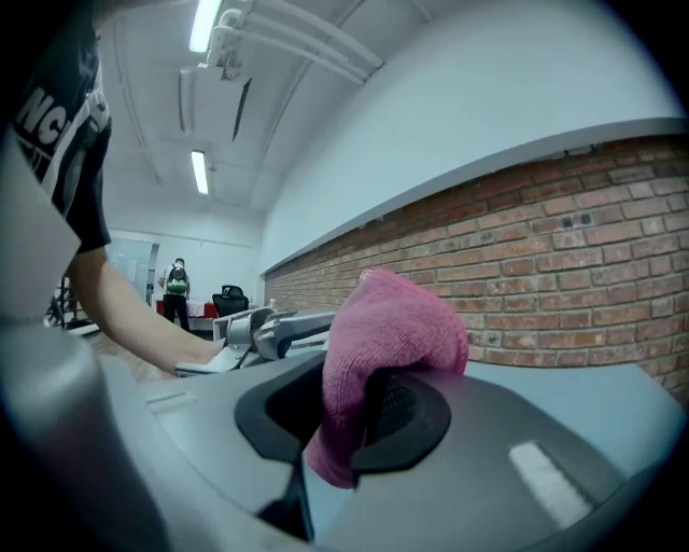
Pixel (x=373, y=243) or pixel (x=308, y=278), farther from camera? Reply in plain English.
Answer: Given pixel (x=373, y=243) and pixel (x=308, y=278), the farther one from the lens is pixel (x=308, y=278).
Pixel (x=468, y=230) or pixel (x=335, y=199), farther from camera? Reply in plain English.
Answer: Given pixel (x=468, y=230) and pixel (x=335, y=199), the farther one from the lens is pixel (x=335, y=199).
Pixel (x=448, y=268) or pixel (x=240, y=149), farther from camera? Reply in plain English.
Answer: Given pixel (x=448, y=268) and pixel (x=240, y=149), the farther one from the lens is pixel (x=240, y=149).
